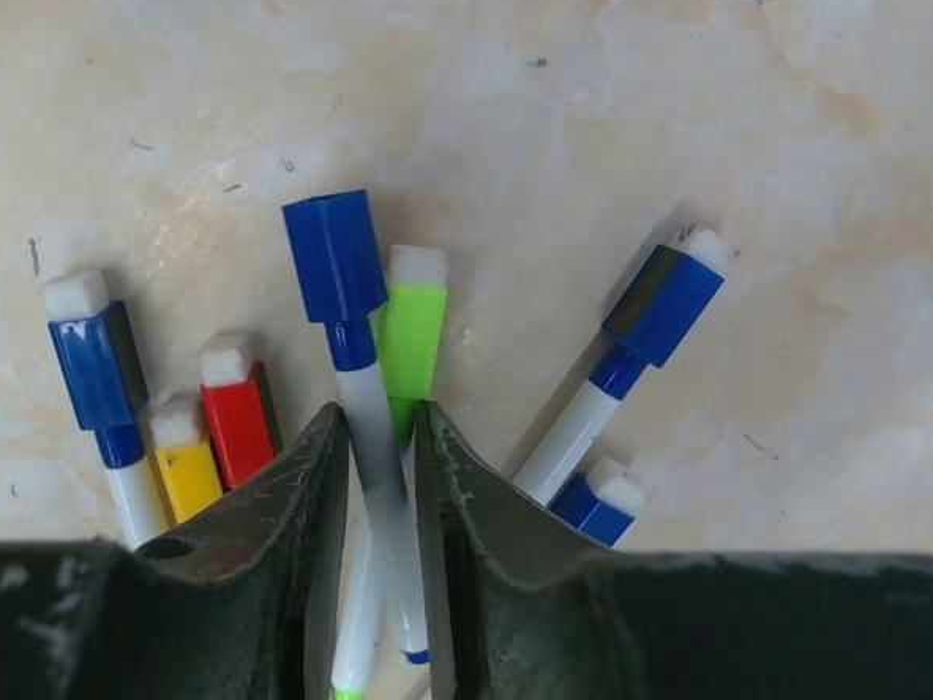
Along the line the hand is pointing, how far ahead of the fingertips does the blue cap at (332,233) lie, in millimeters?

11 millimeters

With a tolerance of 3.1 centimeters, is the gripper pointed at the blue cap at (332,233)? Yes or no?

No

